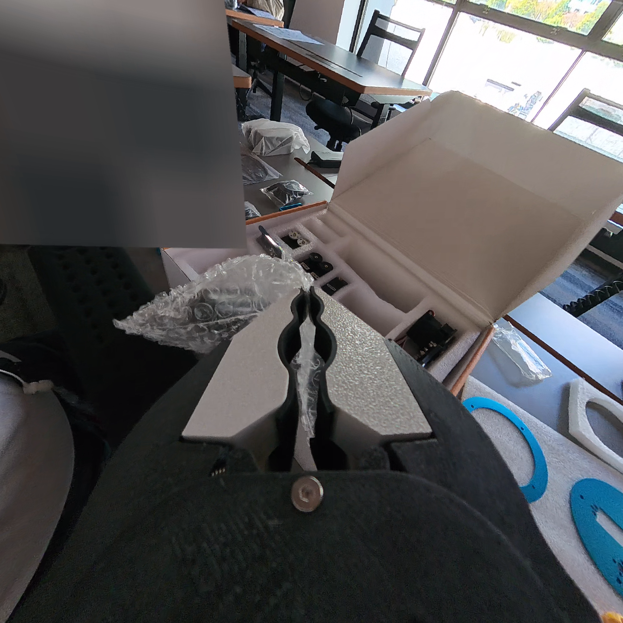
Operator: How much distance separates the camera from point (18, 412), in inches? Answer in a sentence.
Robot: The z-distance from the camera to point (18, 412) is 9.9 inches.
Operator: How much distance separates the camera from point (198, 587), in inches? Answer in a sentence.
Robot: The z-distance from the camera to point (198, 587) is 1.6 inches.
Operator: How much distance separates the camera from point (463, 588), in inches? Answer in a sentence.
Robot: The z-distance from the camera to point (463, 588) is 1.6 inches.
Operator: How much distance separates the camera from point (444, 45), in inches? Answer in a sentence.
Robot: The z-distance from the camera to point (444, 45) is 107.1 inches.
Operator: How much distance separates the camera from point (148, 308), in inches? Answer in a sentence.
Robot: The z-distance from the camera to point (148, 308) is 6.4 inches.
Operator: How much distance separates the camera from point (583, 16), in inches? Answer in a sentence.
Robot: The z-distance from the camera to point (583, 16) is 81.7 inches.
